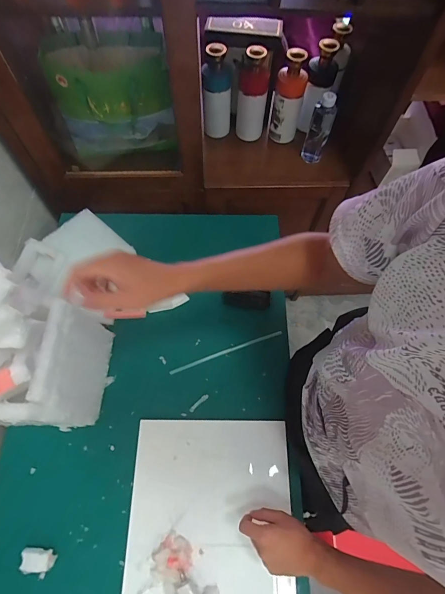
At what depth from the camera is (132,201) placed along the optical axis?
36.30 inches

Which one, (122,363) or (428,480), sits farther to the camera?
(122,363)

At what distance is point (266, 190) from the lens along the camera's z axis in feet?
2.975

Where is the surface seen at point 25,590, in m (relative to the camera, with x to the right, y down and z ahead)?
(-0.338, 0.502, 0.578)

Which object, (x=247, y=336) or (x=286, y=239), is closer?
(x=286, y=239)

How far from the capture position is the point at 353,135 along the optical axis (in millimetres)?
863

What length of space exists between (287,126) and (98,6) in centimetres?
51.7

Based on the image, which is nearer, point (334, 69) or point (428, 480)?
point (428, 480)

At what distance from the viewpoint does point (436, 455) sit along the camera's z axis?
10.45 inches

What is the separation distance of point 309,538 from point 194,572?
8.98 inches

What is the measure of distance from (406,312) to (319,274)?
0.612ft

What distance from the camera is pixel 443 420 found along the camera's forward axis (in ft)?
0.798

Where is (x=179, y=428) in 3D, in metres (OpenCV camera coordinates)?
(-0.088, 0.270, 0.684)

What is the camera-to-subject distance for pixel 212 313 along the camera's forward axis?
2.552 feet

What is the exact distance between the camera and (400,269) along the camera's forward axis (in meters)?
0.276

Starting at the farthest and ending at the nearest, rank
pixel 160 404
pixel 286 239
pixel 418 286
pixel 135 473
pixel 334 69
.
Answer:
pixel 334 69 → pixel 160 404 → pixel 135 473 → pixel 286 239 → pixel 418 286

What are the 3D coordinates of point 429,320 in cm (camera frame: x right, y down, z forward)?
(15.6, 1.8, 24.6)

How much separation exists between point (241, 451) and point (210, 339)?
0.806ft

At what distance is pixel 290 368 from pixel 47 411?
476 mm

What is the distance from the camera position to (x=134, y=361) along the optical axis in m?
0.739

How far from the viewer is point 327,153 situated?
3.000ft

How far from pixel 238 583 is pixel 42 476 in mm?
415

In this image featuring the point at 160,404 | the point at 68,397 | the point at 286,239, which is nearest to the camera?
the point at 286,239
